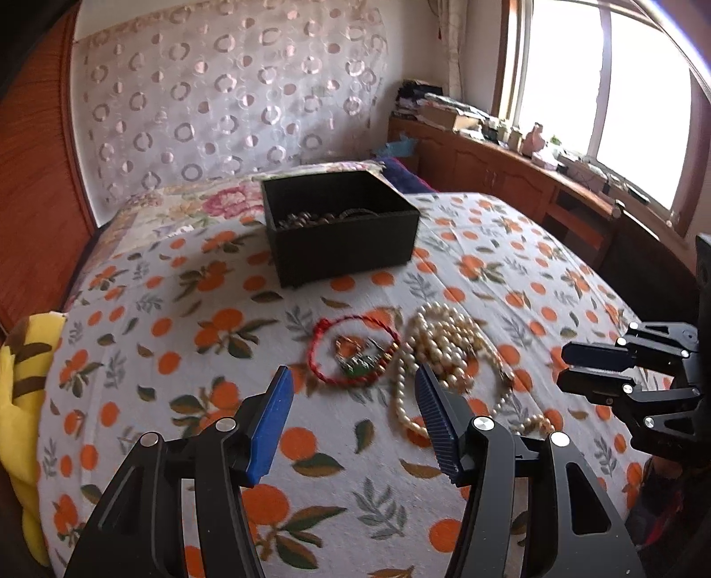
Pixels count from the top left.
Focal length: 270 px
Of the two, the surface at (531, 412) and the surface at (237, 255), the one nearest the camera is the surface at (531, 412).
From the lens, the surface at (497, 332) is about 20.5cm away.
In this photo, of the surface at (252, 289) and the surface at (509, 233), the more distant one is the surface at (509, 233).
From the look of it, the surface at (324, 366) is 17.6cm from the camera.
The scene depth at the surface at (372, 431) is 14.6cm.
Straight-line distance, the surface at (497, 332) to the surface at (324, 366): 14.2cm.
